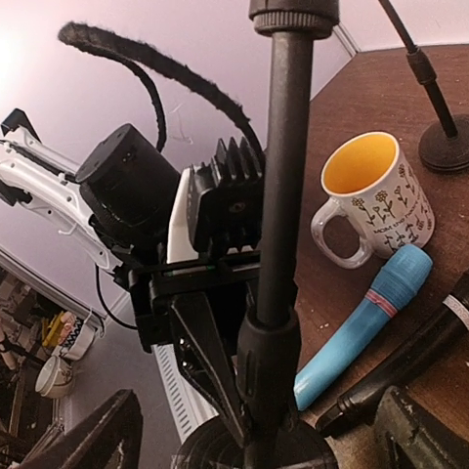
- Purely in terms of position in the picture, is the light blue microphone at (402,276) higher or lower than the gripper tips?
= higher
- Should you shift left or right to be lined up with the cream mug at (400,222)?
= right
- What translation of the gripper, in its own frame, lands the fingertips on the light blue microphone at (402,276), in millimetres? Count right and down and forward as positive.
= [139, 67, 187]
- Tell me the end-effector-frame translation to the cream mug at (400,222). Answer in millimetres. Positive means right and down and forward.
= [142, 25, 218]
